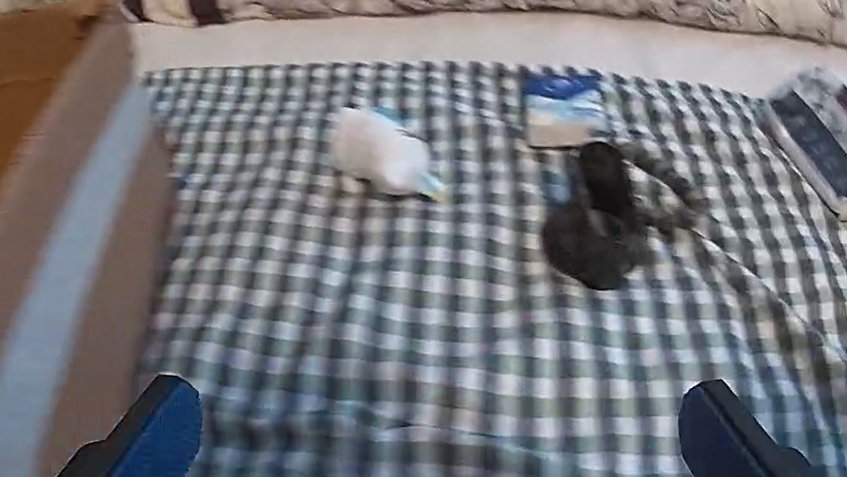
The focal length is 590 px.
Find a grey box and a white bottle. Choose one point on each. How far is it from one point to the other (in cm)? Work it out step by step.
Grey box: pixel (837, 141), depth ≈ 33.7 cm
White bottle: pixel (382, 151), depth ≈ 31.9 cm
Difference in the image plane ≈ 30.9 cm
Depth difference = 33.7 - 31.9 = 1.8 cm
Total distance = √(difference in the image plane² + depth difference²) = √(30.9² + 1.8²) = 31.0 cm
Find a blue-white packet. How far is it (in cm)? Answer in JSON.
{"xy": [562, 108], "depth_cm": 35.6}
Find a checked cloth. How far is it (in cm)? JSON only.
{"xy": [462, 326], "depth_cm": 27.6}
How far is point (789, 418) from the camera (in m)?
0.23
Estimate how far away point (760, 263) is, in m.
0.30
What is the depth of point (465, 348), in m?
0.27
